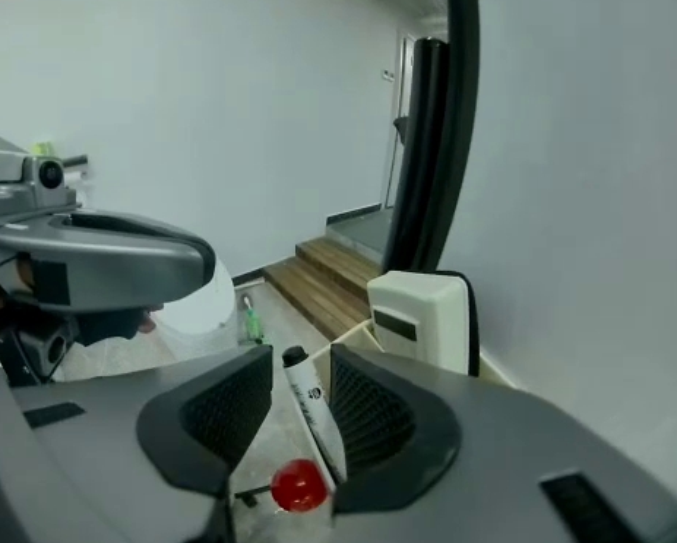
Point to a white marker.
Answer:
(313, 425)

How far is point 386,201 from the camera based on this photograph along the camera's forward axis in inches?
98.01

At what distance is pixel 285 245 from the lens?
5.742 feet

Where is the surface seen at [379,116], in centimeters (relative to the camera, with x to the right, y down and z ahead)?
(45.4, -147.6, 183.9)

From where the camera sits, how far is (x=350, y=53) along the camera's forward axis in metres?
1.285

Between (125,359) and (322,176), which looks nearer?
(125,359)

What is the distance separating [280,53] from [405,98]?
1.560 metres

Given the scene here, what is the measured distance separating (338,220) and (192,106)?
60.09 inches

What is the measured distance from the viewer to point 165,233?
0.093 m

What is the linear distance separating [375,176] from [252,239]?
1453 mm

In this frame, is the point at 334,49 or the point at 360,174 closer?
the point at 334,49

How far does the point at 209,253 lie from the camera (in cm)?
9.3

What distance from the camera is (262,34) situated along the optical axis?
81.4 cm

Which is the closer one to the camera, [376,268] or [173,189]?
[173,189]

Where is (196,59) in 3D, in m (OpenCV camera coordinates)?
(-0.706, -1.104, 0.672)

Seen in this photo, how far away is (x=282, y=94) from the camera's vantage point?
3.677 ft

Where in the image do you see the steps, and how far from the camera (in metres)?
(332, 274), 1.614 metres

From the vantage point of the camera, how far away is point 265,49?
87.9 centimetres

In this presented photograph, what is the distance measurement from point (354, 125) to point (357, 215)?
2.923 feet
